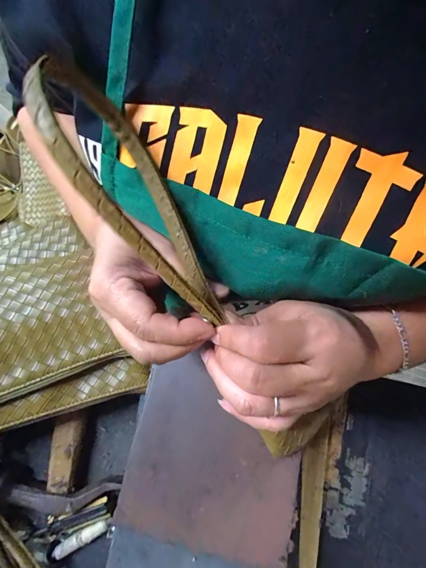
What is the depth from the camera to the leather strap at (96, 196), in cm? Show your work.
Opposite edges: (36, 61), (220, 326)
Actual size across the line of sight ≈ 15.8 cm
Size in pixels = √((220 − 36)² + (326 − 61)²) = 323 px
Focal length ≈ 280 px
Distance from the camera = focal length × actual size ÷ size in pixels = 280 × 15.8 ÷ 323 = 13.7 cm
